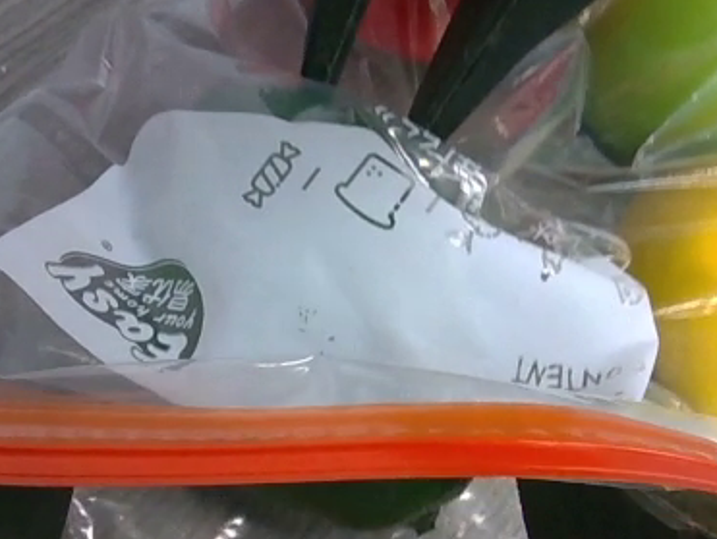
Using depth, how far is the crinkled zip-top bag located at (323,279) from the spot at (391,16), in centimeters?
7.8 cm
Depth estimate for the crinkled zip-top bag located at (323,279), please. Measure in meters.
0.116 m
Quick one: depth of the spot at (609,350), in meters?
0.130 m
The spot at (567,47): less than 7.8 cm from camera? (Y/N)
N
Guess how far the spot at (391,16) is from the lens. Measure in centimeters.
17.0 cm
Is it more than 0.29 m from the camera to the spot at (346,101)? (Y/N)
N
